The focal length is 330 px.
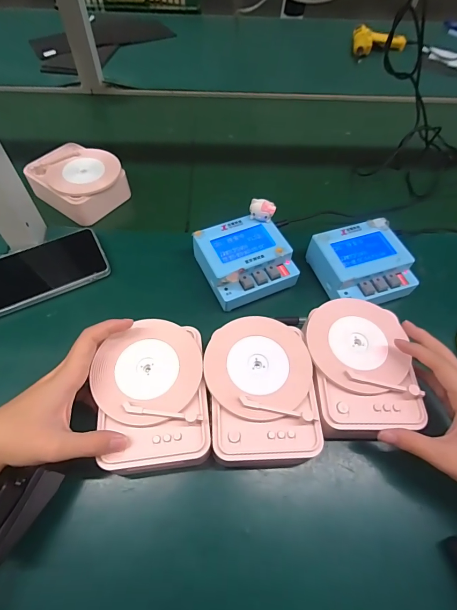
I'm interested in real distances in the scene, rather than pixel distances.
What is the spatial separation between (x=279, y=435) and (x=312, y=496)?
2.83 inches

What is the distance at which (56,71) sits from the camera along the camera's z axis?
0.719 m

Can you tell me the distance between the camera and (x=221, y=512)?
0.997 ft

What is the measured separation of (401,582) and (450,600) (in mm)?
39

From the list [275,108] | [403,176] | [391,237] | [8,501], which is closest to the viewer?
[8,501]

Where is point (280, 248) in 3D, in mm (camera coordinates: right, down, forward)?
(62, -67, 396)

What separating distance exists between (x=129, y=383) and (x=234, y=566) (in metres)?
0.183

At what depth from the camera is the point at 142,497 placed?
300 mm

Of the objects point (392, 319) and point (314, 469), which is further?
point (392, 319)

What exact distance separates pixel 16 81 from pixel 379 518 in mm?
904

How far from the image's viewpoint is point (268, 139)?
65.3 centimetres

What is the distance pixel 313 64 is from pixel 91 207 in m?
0.715

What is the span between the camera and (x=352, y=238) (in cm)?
41.2

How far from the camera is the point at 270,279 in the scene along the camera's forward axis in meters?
0.390

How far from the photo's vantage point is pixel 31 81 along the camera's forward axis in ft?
2.191

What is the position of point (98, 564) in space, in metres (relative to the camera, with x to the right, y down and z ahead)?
(-0.107, 0.215, 0.275)

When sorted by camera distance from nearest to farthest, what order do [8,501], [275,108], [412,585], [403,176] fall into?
[8,501] < [412,585] < [403,176] < [275,108]

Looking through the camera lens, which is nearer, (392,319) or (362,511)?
(362,511)

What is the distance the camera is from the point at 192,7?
102.9cm

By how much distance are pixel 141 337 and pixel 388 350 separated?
244 mm

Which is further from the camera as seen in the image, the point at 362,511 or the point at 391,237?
the point at 391,237

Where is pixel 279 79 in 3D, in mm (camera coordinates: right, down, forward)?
(128, -563, 828)

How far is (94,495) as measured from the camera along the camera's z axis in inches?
11.70
